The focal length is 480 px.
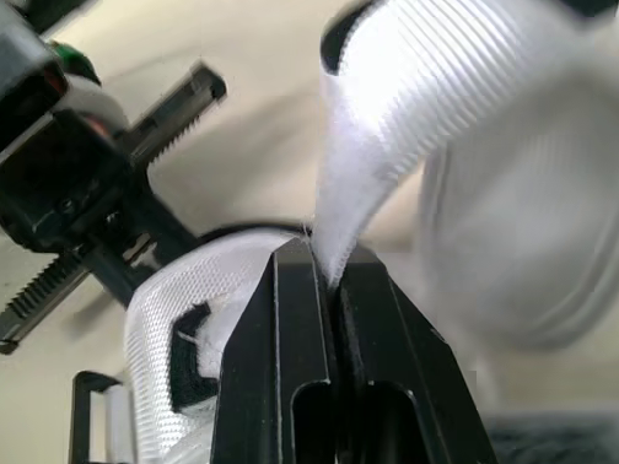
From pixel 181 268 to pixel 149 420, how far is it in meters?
0.04

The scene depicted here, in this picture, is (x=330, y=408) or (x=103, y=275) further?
(x=103, y=275)

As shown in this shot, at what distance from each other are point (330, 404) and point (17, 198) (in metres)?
0.12

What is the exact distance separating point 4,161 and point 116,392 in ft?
0.25

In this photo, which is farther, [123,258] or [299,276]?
[123,258]

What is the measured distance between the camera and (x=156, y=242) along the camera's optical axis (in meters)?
0.15

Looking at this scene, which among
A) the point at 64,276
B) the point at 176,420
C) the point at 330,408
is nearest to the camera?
the point at 330,408

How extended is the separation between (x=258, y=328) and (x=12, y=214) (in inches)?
4.50

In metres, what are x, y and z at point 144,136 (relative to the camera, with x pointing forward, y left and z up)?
(0.179, 0.063, 0.036)

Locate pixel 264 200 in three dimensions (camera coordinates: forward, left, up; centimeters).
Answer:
(22.0, 2.1, 1.4)

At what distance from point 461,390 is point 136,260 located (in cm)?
12.7

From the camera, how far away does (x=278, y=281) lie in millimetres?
73

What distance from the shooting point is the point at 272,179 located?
22.6cm

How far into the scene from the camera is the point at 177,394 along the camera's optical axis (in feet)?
0.39

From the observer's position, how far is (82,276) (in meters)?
0.17

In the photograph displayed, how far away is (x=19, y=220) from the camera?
0.467 ft

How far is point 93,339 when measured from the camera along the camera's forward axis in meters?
0.20

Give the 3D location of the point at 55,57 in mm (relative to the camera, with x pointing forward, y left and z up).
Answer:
(105, 58, 40)

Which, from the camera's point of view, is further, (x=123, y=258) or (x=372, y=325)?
(x=123, y=258)

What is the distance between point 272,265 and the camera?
7.8 centimetres

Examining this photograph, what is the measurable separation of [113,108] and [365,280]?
0.14 meters

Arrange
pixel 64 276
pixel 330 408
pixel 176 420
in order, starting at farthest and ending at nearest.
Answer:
pixel 64 276 → pixel 176 420 → pixel 330 408

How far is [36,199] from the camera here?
0.14m
